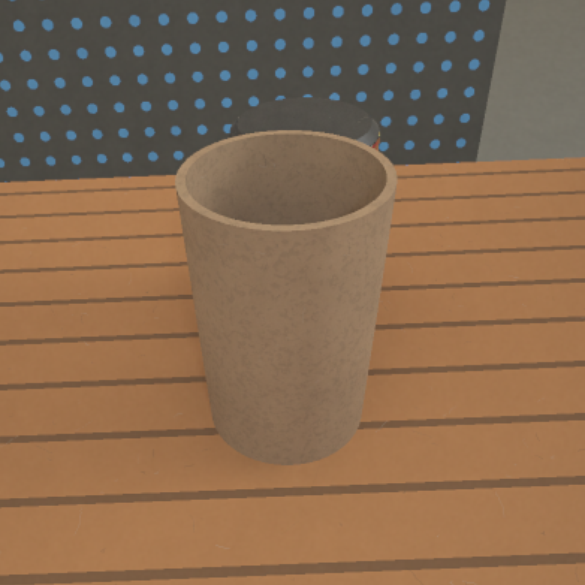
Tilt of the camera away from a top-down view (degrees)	54
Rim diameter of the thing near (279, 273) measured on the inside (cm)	7.5
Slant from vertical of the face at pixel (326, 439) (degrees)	2
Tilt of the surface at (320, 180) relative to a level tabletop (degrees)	88
